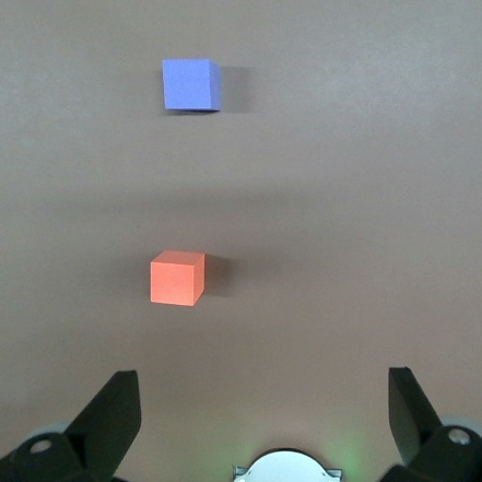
(1) Sliding a ruler held flat across the picture from its bottom edge upward, which of the orange block at (176, 271) or the blue block at (191, 80) does the ruler reach first?
(A) the orange block (B) the blue block
Solution: A
(2) Cropping slivers off the image's upper edge, which object is lost sooner, the orange block at (176, 271) or the blue block at (191, 80)?
(A) the blue block (B) the orange block
Solution: A
